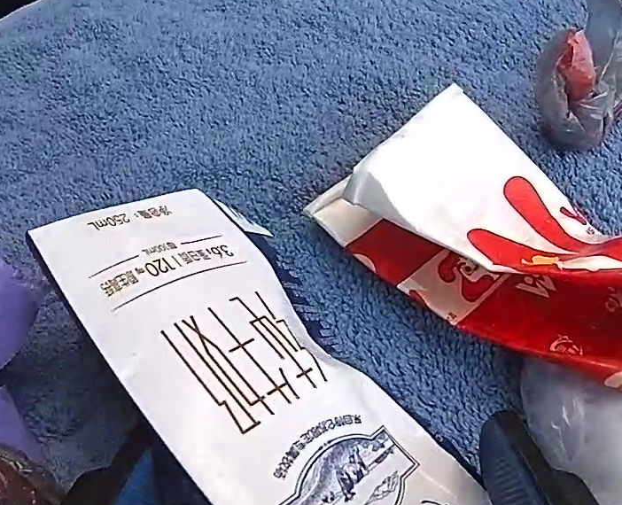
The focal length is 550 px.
Which is farther from the spot the photo was taken from, pixel column 233, row 305 or pixel column 6, row 128?

pixel column 6, row 128

What depth would a depth sensor at the camera report for pixel column 271, row 224? A rough figure will do.

17 cm

Need the farther of pixel column 3, row 68 and pixel column 291, row 152 from the camera.

pixel column 3, row 68

If you stretched a string from pixel column 6, row 128 straight to pixel column 291, row 152, how long would it be? A rough figure will do.

13 cm

